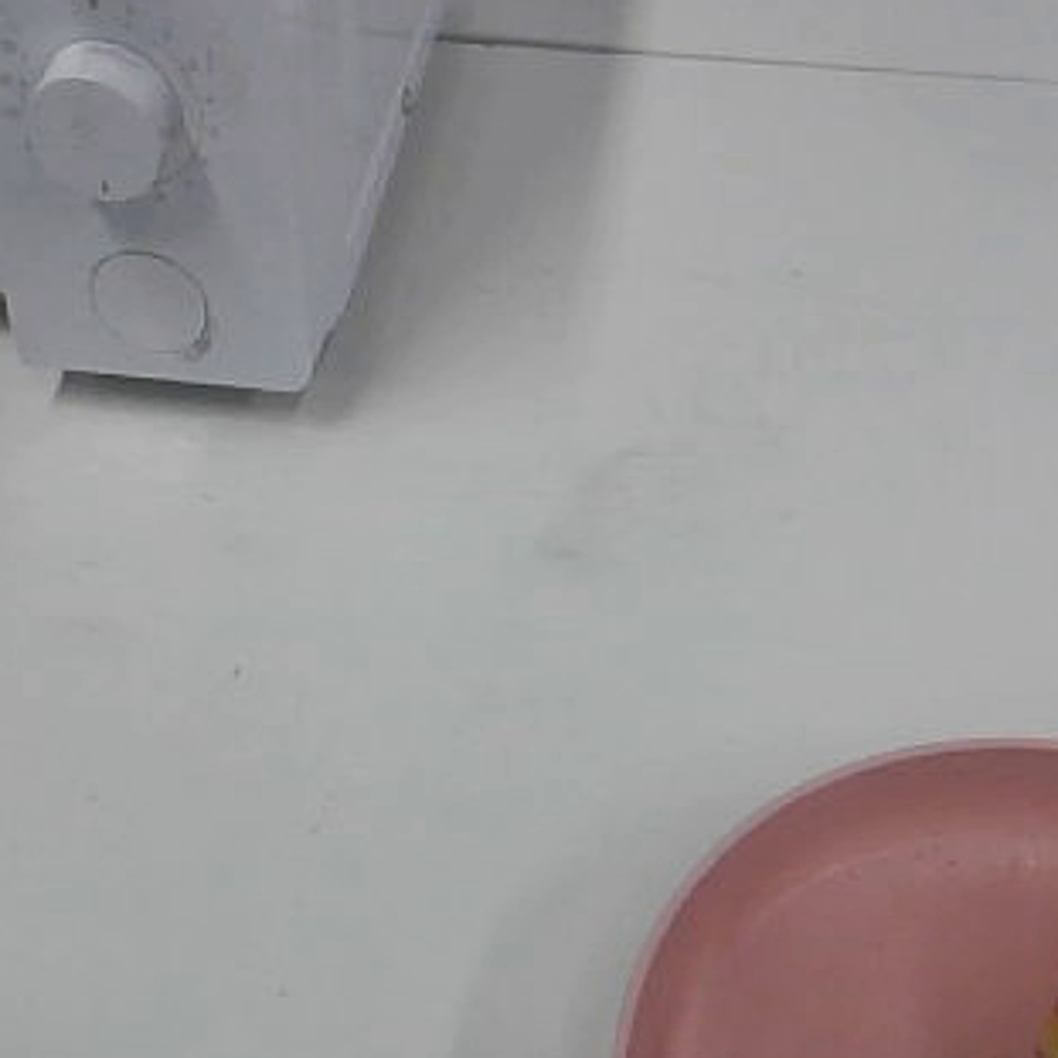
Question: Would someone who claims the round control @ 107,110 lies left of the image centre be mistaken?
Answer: no

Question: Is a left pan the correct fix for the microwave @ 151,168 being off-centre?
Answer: yes

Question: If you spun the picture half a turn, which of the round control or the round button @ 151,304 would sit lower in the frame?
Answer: the round control

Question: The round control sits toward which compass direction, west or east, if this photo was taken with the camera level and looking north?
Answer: west

